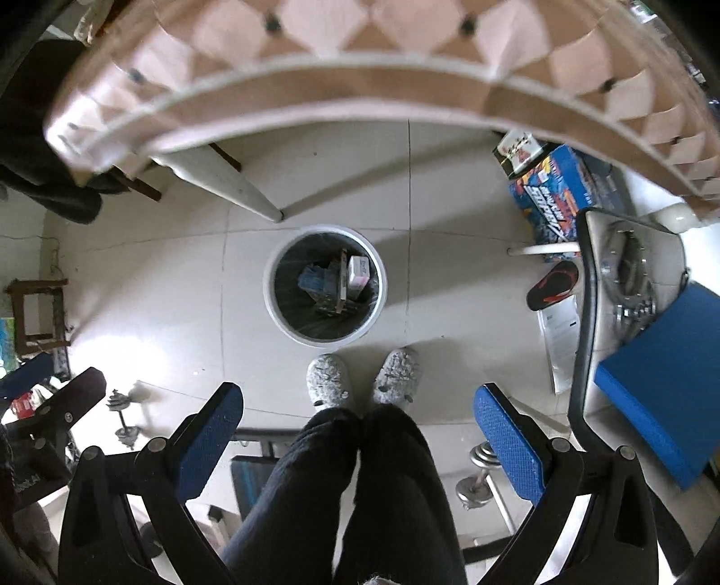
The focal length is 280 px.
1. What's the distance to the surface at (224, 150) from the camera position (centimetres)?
83.3 centimetres
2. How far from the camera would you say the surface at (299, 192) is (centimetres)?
81.9 centimetres
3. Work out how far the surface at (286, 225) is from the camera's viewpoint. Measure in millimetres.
827 millimetres
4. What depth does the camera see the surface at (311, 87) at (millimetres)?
162 millimetres
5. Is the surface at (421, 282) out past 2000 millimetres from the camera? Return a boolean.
false
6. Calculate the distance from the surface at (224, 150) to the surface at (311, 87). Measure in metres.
0.916 metres
